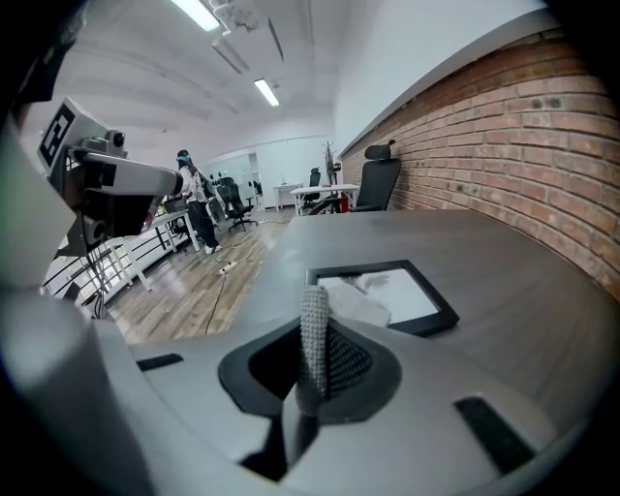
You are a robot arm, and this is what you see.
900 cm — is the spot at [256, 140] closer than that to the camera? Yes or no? Yes
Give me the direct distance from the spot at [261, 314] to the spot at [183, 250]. ~3518 mm
